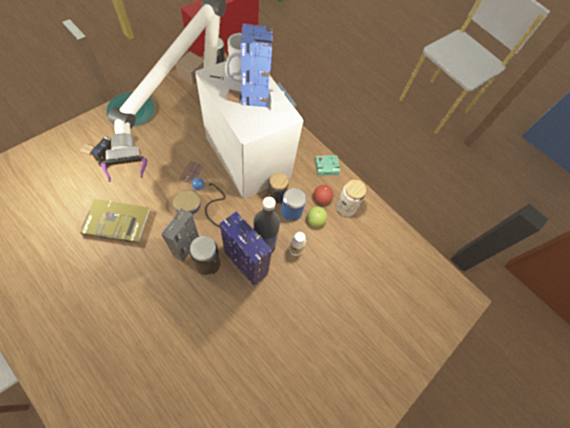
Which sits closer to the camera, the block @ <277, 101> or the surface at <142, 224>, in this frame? the block @ <277, 101>
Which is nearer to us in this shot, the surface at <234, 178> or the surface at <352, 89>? the surface at <234, 178>
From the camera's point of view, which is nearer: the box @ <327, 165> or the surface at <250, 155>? the surface at <250, 155>
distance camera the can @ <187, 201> 46.2 in
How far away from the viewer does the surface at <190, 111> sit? 54.4 in
